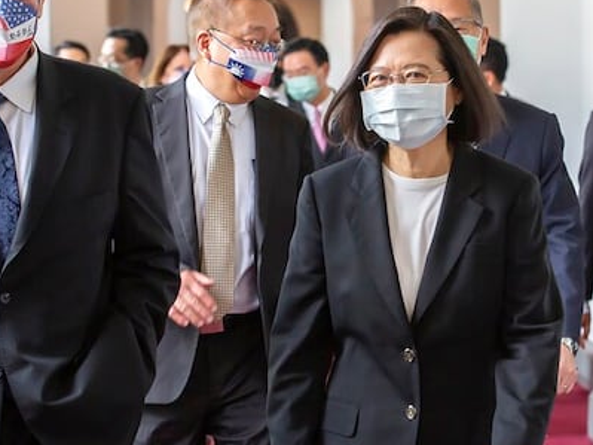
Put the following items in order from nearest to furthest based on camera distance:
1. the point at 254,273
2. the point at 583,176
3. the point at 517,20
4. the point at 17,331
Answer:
the point at 17,331
the point at 254,273
the point at 583,176
the point at 517,20

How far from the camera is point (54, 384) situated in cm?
331

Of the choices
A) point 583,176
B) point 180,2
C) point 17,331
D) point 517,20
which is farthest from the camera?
point 180,2

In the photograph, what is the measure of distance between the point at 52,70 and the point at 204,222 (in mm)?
1295

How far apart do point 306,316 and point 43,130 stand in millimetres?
633

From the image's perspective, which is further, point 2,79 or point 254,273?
point 254,273

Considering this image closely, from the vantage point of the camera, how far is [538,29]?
31.4 ft

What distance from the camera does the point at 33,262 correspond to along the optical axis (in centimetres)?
330

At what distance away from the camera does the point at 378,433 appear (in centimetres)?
337

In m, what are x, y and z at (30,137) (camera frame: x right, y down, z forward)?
(-0.52, -0.17, 3.40)

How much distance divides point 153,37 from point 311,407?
17.8 meters

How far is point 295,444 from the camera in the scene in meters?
3.40

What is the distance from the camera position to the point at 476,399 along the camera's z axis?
11.3 feet

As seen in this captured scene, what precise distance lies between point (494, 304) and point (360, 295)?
10.7 inches

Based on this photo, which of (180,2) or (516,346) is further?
(180,2)

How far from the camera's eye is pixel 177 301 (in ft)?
14.8

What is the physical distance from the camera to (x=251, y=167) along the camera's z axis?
15.6 ft

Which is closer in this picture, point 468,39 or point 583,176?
point 468,39

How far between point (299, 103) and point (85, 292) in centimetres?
640

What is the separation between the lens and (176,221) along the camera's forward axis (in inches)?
184

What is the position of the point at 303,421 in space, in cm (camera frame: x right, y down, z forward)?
(1, 39, 342)

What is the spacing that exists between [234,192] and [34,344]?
1505mm

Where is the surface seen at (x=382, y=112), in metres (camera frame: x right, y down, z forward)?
(0.18, -0.22, 3.53)
